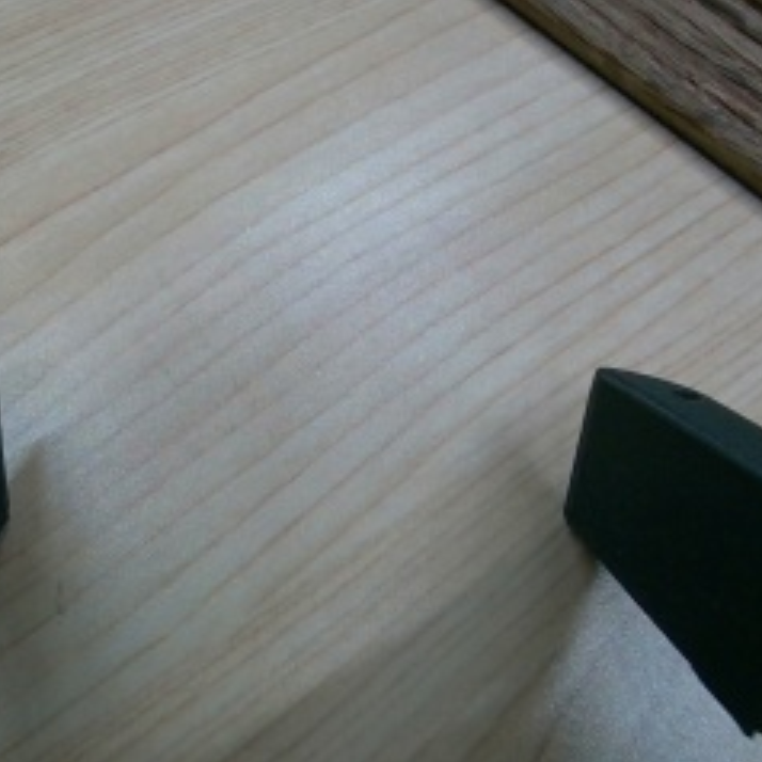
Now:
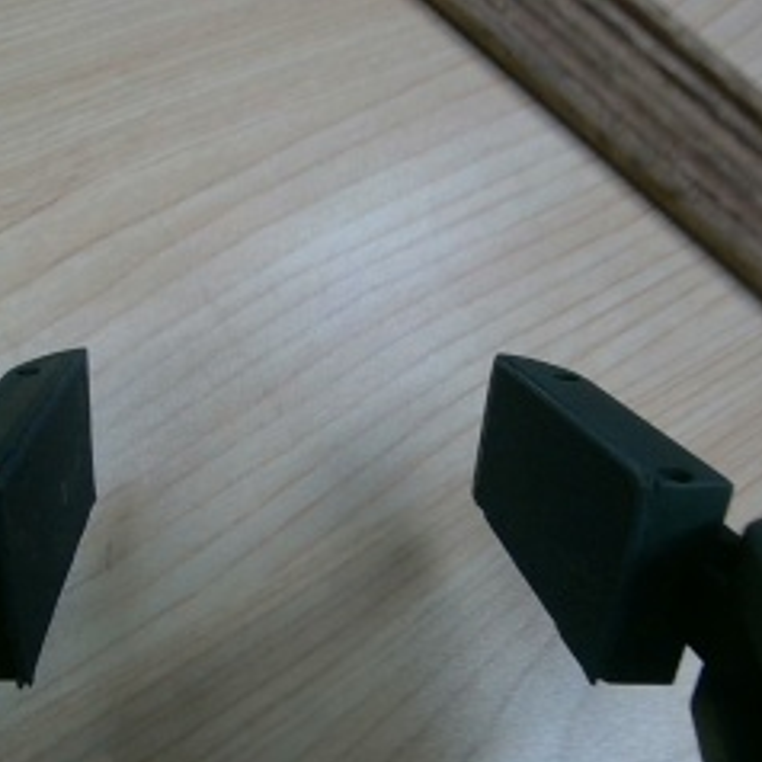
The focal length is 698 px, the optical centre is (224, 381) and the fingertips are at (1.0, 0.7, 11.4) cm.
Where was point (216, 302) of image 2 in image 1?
[173, 286]
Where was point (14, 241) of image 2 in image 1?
out of view
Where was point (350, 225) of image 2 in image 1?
[325, 185]
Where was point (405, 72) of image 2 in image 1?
[379, 5]
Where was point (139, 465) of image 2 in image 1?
[92, 486]
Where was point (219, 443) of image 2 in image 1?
[185, 452]
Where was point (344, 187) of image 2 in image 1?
[316, 141]
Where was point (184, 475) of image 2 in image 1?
[145, 493]
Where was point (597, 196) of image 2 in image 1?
[609, 131]
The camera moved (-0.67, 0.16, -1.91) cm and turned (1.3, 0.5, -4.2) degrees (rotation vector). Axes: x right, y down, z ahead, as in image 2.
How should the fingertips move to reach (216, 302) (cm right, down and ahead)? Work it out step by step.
Same point in image 1: (173, 286)
Lens distortion: small
Without the rotation = (173, 286) rotated by (-1.3, -0.5, 4.2) degrees = (174, 298)
Shift in x = 174 - 216 = -42 px
Pixels from centre = 174 - 224 = -50 px
Depth = (focal length * move right - pixels from centre * move ahead) / shift = (698 * (-0.67) - (-50) * (-1.91)) / (-42) = (-467.66 - 95.5) / (-42) = -563.16 / (-42) = 13.4 cm
Right of the camera = (x - centre x) * depth / focal length = (216 - 224) * 13.4 / 698 = -0.2 cm
Down from the camera = (y - centre y) * depth / focal length = (302 - 381) * 13.4 / 698 = -1.5 cm
Offset = (right, down, depth) - fingertips = (-0.2, -1.5, 13.4) - (1.0, 0.7, 11.4) = (-1.2, -2.2, 2.0) cm
Between the fingers? no
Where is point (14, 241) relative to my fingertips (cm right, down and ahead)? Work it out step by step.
Same point in image 1: out of view, so can't triangulate
Estimated depth ~ 13.8 cm
Right of the camera = (x - centre x) * depth / focal length = (14 - 224) * 13.8 / 698 = -4.2 cm
Down from the camera = (y - centre y) * depth / focal length = (241 - 381) * 13.8 / 698 = -2.8 cm
Offset = (right, down, depth) - fingertips = (-4.2, -2.8, 13.8) - (1.0, 0.7, 11.4) = (-5.2, -3.5, 2.4) cm
Between the fingers? no
